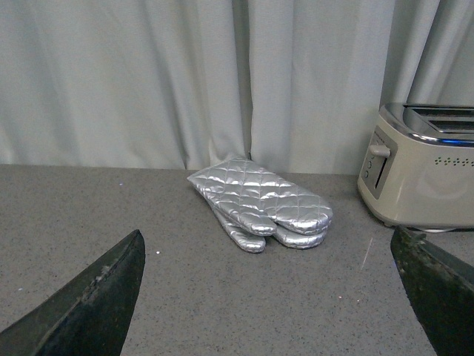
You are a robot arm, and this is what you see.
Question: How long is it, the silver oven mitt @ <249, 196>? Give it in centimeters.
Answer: about 27.9 centimeters

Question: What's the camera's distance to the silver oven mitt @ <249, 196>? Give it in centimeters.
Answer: about 55.0 centimeters

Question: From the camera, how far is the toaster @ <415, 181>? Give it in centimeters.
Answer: about 46.4 centimeters

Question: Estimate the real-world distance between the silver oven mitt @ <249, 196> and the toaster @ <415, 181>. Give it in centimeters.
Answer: about 27.6 centimeters

